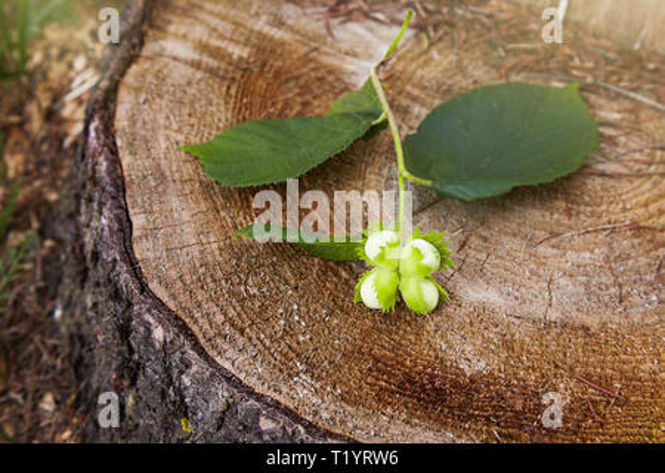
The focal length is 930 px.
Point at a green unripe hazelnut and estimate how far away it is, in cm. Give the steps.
Location: (418, 259)
Edge pixels: (399, 263), (439, 253)
Size in the image = √((439 − 399)² + (263 − 253)²) = 41 px
Real size ≈ 1.7 cm
Depth = focal length × real size / size in the image = 930 × 1.7 / 41 = 38.6 cm
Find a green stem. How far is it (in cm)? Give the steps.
Location: (393, 127)
Edge pixels: (402, 240), (408, 12)
Size in the image = √((408 − 402)² + (240 − 12)²) = 228 px
Real size ≈ 10.5 cm
Depth = focal length × real size / size in the image = 930 × 10.5 / 228 = 42.8 cm
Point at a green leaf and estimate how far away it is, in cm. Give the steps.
Location: (287, 142)
Edge pixels: (206, 169), (380, 111)
Size in the image = √((380 − 206)² + (169 − 111)²) = 183 px
Real size ≈ 8.7 cm
Depth = focal length × real size / size in the image = 930 × 8.7 / 183 = 44.2 cm
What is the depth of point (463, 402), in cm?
38.1
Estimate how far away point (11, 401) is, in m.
0.572
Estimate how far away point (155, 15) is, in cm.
51.5
